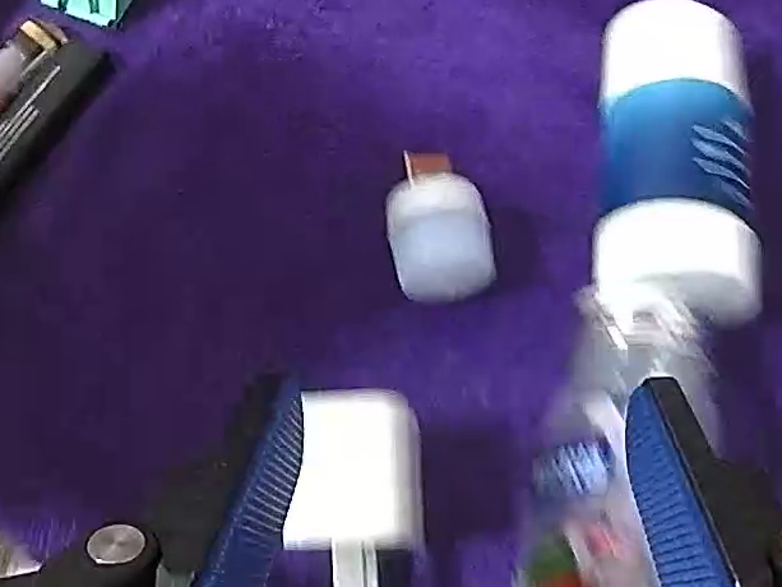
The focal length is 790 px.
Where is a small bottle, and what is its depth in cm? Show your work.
Location: (672, 100)
Edges: (601, 161), (748, 161)
Size in pixels = 748 - 601 = 147 px
Actual size: about 3.3 cm
Depth = focal length * actual size / size in pixels = 790 * 3.3 / 147 = 17.7 cm
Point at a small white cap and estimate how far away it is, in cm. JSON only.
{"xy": [657, 36], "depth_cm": 18.2}
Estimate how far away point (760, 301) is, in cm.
18.0
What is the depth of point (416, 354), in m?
0.182
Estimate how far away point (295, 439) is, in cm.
11.0
